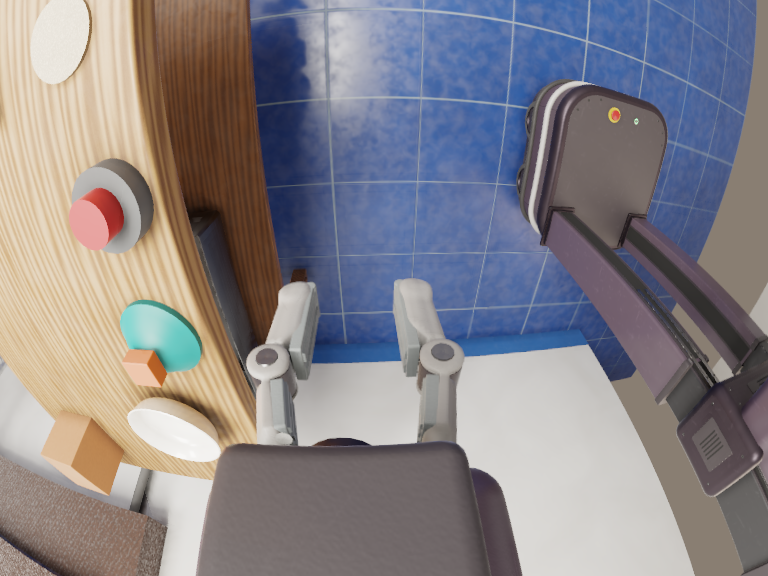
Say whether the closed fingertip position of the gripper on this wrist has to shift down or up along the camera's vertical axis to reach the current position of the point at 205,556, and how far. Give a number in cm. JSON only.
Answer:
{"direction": "down", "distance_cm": 1.9}

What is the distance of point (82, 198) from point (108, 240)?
5.0 centimetres

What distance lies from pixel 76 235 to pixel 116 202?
58 millimetres

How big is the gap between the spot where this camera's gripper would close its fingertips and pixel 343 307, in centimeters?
138.3

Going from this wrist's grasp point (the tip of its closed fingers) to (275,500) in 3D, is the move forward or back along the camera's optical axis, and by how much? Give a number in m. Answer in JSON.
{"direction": "back", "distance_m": 0.088}

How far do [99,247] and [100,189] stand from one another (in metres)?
0.057

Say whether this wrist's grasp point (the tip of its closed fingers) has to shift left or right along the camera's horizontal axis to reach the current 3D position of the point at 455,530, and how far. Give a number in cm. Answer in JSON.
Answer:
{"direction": "right", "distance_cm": 1.7}

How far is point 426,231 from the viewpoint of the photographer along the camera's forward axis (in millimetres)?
1289

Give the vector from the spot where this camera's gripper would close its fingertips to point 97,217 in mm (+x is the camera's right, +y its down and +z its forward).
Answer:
(-258, -76, 116)

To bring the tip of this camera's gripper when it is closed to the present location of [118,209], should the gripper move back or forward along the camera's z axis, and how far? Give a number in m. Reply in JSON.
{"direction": "forward", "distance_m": 0.137}

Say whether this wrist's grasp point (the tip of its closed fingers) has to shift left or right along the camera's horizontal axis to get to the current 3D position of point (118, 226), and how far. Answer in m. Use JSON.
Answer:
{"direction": "left", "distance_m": 0.252}

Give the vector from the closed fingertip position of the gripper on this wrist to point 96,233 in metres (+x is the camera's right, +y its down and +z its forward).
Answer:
(-0.267, -0.062, 0.125)

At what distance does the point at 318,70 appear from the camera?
91.1cm

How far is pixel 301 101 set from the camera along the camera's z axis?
3.177 ft

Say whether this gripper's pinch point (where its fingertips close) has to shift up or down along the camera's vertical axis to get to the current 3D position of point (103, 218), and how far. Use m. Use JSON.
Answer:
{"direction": "up", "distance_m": 0.074}

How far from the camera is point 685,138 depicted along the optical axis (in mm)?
1025

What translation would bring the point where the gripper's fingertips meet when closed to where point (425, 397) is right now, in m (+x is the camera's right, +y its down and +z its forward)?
(0.020, 0.018, -0.036)

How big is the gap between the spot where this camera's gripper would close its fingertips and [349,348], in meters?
1.517

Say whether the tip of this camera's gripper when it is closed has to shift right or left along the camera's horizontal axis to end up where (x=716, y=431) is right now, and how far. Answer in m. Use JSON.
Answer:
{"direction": "right", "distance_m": 0.554}

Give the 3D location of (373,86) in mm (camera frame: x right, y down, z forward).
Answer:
(-33, -641, 957)
